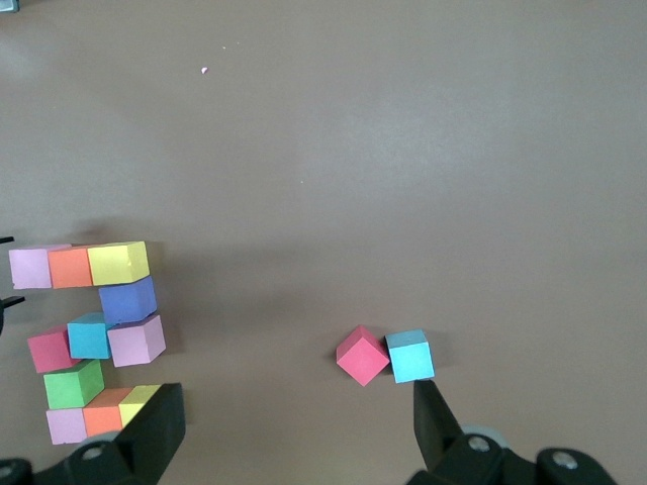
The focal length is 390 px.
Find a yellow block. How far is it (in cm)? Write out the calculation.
Location: (117, 263)
Opposite edges: (116, 244), (121, 283)
Size in the image = √((121 - 116)² + (283 - 244)²) = 39 px
True size ≈ 6.0 cm
Depth = focal length × true size / size in the image = 390 × 6.0 / 39 = 60.0 cm
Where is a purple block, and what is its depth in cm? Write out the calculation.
Location: (137, 343)
Opposite edges: (133, 323), (141, 363)
Size in the image = √((141 - 133)² + (363 - 323)²) = 41 px
True size ≈ 6.6 cm
Depth = focal length × true size / size in the image = 390 × 6.6 / 41 = 62.8 cm
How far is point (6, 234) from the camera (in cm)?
65.6
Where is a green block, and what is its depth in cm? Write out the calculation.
Location: (71, 388)
Opposite edges: (71, 368), (78, 406)
Size in the image = √((78 - 71)² + (406 - 368)²) = 39 px
True size ≈ 6.5 cm
Depth = focal length × true size / size in the image = 390 × 6.5 / 39 = 65.0 cm
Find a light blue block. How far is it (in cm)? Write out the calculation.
Location: (409, 349)
Opposite edges: (391, 359), (431, 352)
Size in the image = √((431 - 391)² + (359 - 352)²) = 41 px
True size ≈ 6.2 cm
Depth = focal length × true size / size in the image = 390 × 6.2 / 41 = 59.0 cm
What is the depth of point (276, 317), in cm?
65.8
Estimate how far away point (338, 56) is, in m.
0.599
